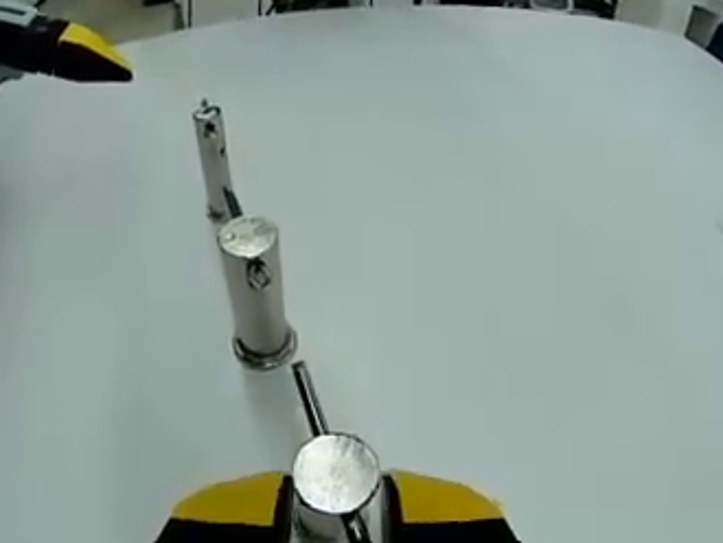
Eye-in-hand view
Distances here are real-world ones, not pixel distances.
What's the straight distance from the point at 143,318 over to the point at 399,327?
=> 0.116 m
What's the depth to the point at 79,436?
=> 0.152 m
Which one is deeper in the image, the point at 143,318 or the point at 402,456?
=> the point at 143,318
Seen from the camera, which is farther off, the point at 675,482 or the point at 572,108?
=> the point at 572,108
